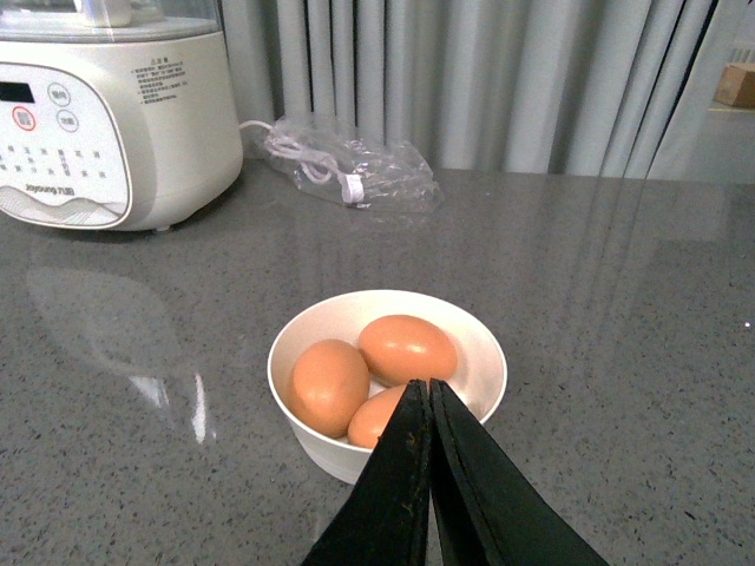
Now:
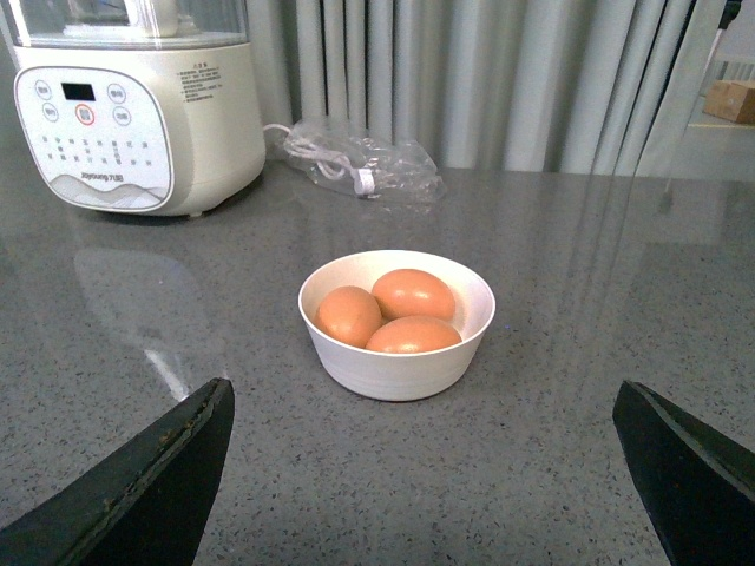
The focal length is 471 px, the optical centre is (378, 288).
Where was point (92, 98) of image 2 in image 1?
[31, 100]
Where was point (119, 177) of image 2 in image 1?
[70, 190]
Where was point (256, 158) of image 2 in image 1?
[231, 163]
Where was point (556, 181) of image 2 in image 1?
[562, 184]
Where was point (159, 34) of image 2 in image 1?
[110, 23]
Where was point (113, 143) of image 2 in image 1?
[60, 151]
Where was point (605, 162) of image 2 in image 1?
[616, 161]
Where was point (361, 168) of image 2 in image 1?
[349, 173]
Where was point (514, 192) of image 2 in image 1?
[518, 199]
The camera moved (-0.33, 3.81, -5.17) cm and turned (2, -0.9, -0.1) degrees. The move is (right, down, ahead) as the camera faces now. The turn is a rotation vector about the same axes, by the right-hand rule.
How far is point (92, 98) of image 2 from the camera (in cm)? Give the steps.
Same point in image 1: (31, 100)
Lens distortion: small
Without the rotation = (31, 100) rotated by (-2, 0.9, 0.1) degrees = (47, 120)
Parallax in x = 47 - 92 = -45 px
Pixels from centre = 47 - 378 = -331 px
Depth = (focal length * move right - pixels from centre * move ahead) / parallax = (471 * (-0.33) - (-331) * (-5.17)) / (-45) = (-155.43 - 1711.27) / (-45) = -1866.7 / (-45) = 41.5 cm
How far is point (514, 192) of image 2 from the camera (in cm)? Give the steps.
Same point in image 1: (518, 199)
Lens distortion: small
Without the rotation = (518, 199) rotated by (-2, 0.9, 0.1) degrees = (525, 216)
Parallax in y = 216 - 192 = 24 px
Pixels from centre = 216 - 288 = -72 px
Depth = (focal length * move down - pixels from centre * move ahead) / parallax = (471 * 3.81 - (-72) * (-5.17)) / 24 = (1794.51 - 372.24) / 24 = 1422.27 / 24 = 59.3 cm
